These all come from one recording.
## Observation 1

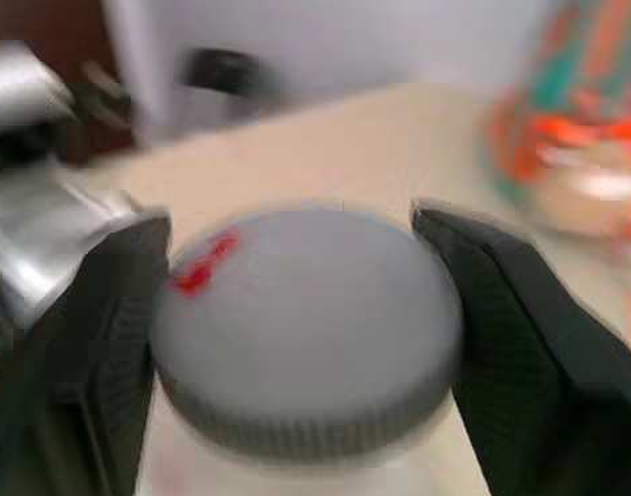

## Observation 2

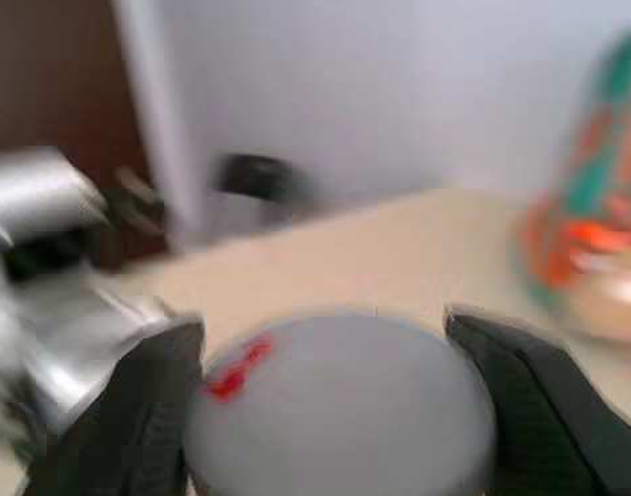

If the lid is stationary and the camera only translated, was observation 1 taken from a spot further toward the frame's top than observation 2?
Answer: No.
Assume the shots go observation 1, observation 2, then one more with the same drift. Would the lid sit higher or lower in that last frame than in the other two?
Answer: Lower.
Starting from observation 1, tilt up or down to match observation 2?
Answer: Up.
